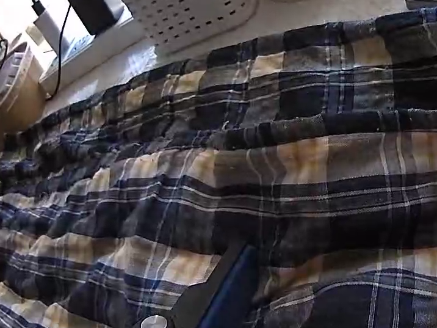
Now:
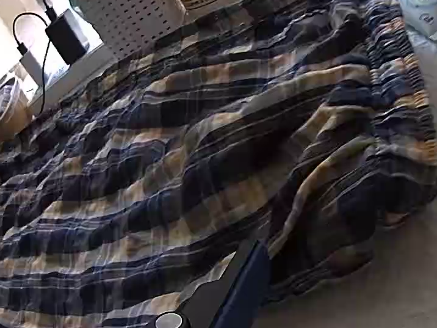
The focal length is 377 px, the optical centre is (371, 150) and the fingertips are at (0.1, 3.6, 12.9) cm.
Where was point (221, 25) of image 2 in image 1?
[330, 55]
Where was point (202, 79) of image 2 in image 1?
[278, 171]
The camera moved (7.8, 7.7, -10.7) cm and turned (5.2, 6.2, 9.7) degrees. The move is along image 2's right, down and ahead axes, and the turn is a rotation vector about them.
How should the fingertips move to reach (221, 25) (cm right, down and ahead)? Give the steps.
Match in image 1: (330, 55)
Lens distortion: too large to triangulate
Depth by eye ≈ 26.6 cm
Right of the camera ≈ -11.7 cm
Down from the camera ≈ -9.7 cm
Offset = (right, down, depth) - fingertips = (-11.7, -9.7, 26.6) - (0.1, 3.6, 12.9) = (-11.8, -13.3, 13.7) cm
Is that point where the fingertips would close? no
